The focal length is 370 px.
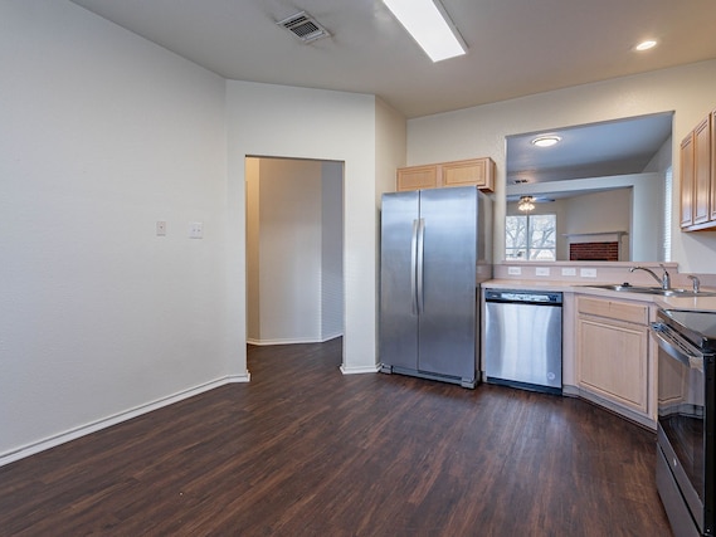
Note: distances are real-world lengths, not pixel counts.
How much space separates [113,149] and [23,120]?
497mm

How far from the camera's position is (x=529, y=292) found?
320 centimetres

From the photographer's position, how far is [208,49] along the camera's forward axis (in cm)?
292

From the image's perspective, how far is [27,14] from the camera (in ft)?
7.06

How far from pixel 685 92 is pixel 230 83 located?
12.9ft

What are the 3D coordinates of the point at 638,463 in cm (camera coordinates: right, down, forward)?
(157, 109, 210)

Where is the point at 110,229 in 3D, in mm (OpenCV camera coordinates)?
(-1714, -269, 2559)

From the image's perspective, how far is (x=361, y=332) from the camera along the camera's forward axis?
3.78m

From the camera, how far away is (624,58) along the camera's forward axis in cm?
301

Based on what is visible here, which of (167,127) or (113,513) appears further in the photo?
(167,127)

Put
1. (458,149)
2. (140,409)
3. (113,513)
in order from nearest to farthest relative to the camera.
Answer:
(113,513)
(140,409)
(458,149)

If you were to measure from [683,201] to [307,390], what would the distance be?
344 centimetres

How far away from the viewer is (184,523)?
5.29 ft

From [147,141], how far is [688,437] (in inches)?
139

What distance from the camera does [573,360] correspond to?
3071 mm

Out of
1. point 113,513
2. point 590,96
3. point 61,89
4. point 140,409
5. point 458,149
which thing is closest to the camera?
point 113,513

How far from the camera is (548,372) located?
10.3 ft

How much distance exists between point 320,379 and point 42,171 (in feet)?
8.55

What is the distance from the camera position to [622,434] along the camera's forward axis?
245cm

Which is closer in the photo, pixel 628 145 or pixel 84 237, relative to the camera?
pixel 84 237

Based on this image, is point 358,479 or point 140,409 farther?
point 140,409

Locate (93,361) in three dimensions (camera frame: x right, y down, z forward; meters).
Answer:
(-1.77, 0.62, 2.48)

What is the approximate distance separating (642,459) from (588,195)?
278cm
